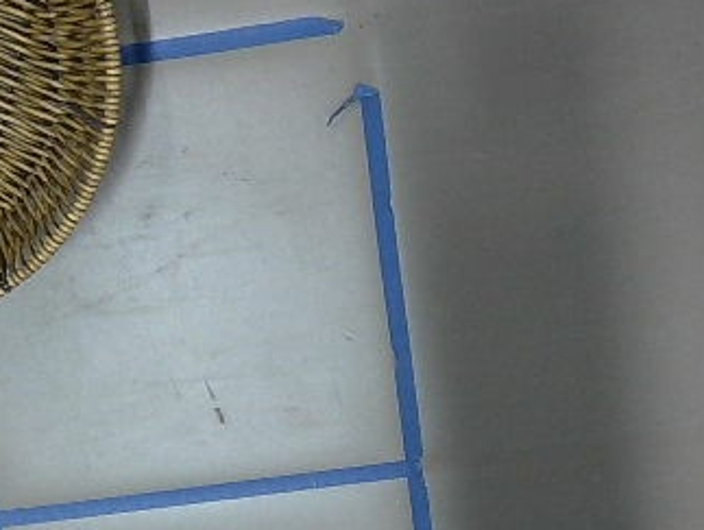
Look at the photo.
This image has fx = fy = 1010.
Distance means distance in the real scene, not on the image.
Could you work out the distance between the point at [101, 62] and the point at [271, 53]? 8.3 cm
please estimate depth for the point at [628, 358] 53.2 cm
How far away from the viewer does the point at [101, 62] sit? 46.1 cm
Compute the norm of the vector from the point at [216, 79] to the point at [297, 173]. 6.1 cm
